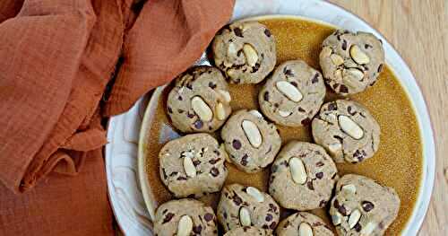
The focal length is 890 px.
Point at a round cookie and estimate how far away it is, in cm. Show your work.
Location: (347, 131)
Edges: (319, 113), (376, 150)
Span in the image = sqrt((376 - 319)**2 + (150 - 113)**2) = 68 px
Actual span ~ 5.1 cm
Distance = focal length * actual span / span in the image = 890 * 5.1 / 68 = 66.8 cm
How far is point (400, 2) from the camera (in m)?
0.73
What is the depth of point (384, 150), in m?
0.69
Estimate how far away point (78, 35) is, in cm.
60.2
